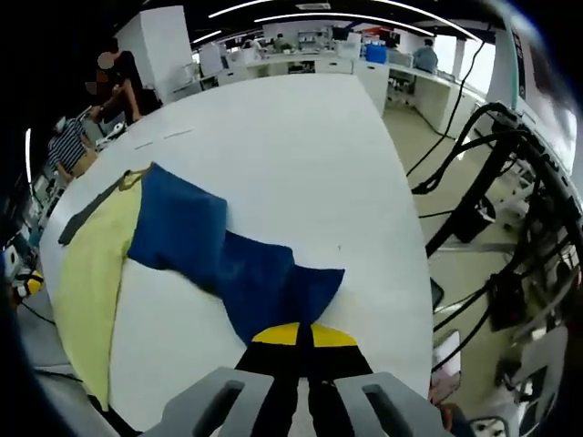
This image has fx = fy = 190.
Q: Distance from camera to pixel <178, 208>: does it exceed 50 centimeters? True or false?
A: false
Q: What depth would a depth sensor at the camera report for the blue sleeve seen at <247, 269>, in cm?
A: 16.4 centimeters
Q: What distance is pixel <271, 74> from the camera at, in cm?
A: 219.7 centimeters
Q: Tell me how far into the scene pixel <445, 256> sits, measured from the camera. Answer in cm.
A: 92.2 centimeters
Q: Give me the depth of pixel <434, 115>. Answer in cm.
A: 174.4 centimeters
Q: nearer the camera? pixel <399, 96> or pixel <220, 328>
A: pixel <220, 328>
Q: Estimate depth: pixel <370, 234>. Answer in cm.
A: 18.1 centimeters
